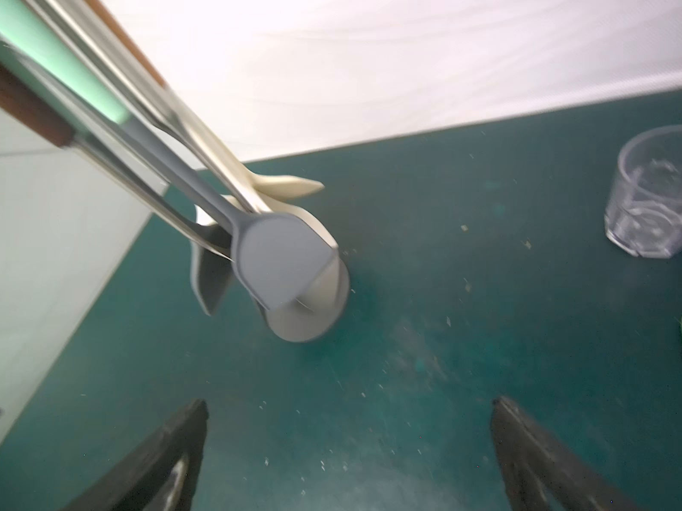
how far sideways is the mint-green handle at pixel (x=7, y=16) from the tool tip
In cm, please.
left by 17.3 cm
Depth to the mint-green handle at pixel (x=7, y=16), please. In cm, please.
about 14.6 cm
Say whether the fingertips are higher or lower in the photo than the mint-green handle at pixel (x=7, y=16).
lower
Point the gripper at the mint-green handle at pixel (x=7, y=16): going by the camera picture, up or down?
up
